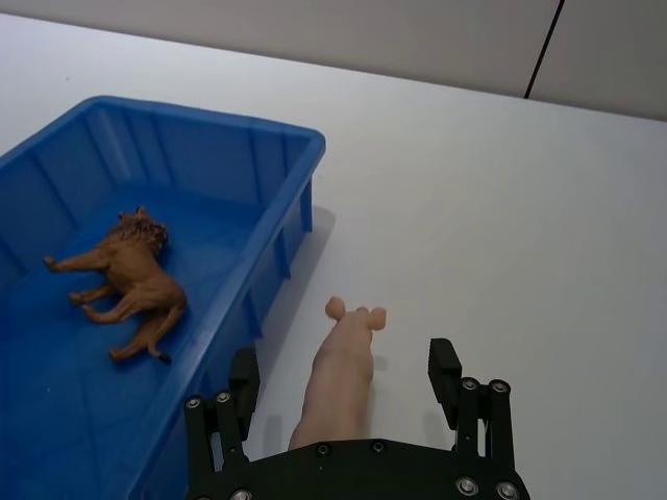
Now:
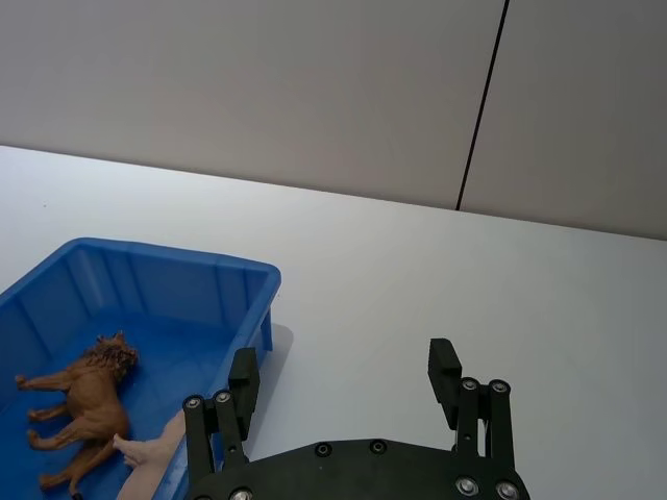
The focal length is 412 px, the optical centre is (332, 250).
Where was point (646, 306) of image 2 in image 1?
out of view
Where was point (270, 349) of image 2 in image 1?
[309, 229]
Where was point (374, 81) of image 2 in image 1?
out of view
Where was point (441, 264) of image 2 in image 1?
[503, 152]
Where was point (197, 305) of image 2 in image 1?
[230, 178]
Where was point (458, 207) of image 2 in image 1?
[527, 95]
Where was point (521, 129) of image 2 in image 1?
out of view
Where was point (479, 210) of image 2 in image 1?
[550, 98]
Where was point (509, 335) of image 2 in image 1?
[580, 230]
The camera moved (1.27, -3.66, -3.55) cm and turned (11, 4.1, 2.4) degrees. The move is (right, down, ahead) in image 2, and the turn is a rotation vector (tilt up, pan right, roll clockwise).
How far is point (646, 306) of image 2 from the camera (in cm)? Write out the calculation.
Same point in image 1: out of view, so can't triangulate
Depth by eye ≈ 38.9 cm
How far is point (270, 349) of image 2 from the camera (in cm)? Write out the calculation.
Same point in image 1: (309, 229)
Lens distortion: small
With the camera's turn undone = (309, 229) rotated by (-11, -4.1, -2.4) degrees = (280, 310)
Parallax in y = 310 − 349 = -39 px
Pixels from centre = 310 − 250 = 60 px
Depth = (focal length × move down − pixels from centre × move ahead) ÷ parallax = (412 × (-3.66) − 60 × (-3.55)) ÷ (-39) = (-1507.92 − (-213)) ÷ (-39) = -1294.92 ÷ (-39) = 33.2 cm
